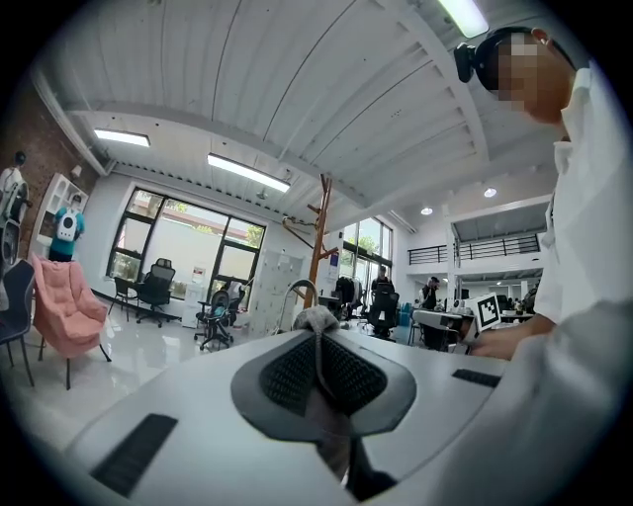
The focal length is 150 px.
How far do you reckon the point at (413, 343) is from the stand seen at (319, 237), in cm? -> 347.8
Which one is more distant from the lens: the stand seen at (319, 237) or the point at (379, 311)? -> point at (379, 311)
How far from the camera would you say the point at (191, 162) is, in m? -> 2.033
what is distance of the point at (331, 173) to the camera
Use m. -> 2.212
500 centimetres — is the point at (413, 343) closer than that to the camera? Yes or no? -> Yes
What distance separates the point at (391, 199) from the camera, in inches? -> 87.7
